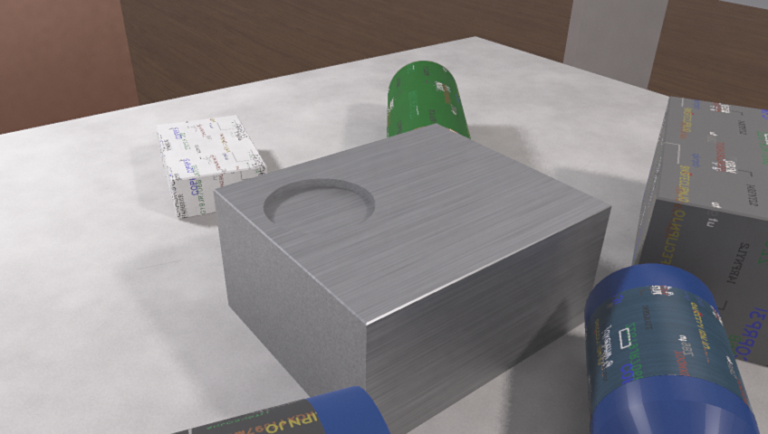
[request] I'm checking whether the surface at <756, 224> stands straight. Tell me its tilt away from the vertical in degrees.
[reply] 0
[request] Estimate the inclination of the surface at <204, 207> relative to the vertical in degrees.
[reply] 0
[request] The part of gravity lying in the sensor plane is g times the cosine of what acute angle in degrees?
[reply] 31
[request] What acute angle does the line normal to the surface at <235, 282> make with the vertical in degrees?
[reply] 90
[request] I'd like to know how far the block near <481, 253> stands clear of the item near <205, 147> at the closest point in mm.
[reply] 75
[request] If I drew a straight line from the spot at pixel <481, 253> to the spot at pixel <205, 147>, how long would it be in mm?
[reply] 225
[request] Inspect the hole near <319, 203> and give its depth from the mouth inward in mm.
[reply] 4
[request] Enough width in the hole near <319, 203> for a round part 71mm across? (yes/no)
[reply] No
